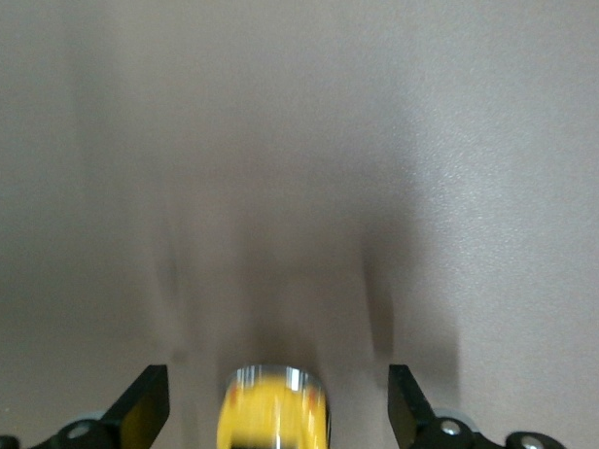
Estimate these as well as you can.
Measured in 3D, the distance from the car at (272, 424) to the spot at (486, 360) is 88 mm.
Of the spot at (85, 94) and the car at (272, 424), the one with the larger depth is the spot at (85, 94).
From the camera's viewpoint, the closer of the spot at (460, 322) and the spot at (433, 417) is the spot at (433, 417).
The depth of the spot at (521, 350) is 146 mm.
From the lens, the spot at (58, 61) is about 172 mm away.
The depth at the spot at (486, 360) is 148 mm.
The estimated depth of the spot at (367, 285) from the camera is 155 mm.
The spot at (58, 61) and the spot at (367, 285) are 171 mm apart.
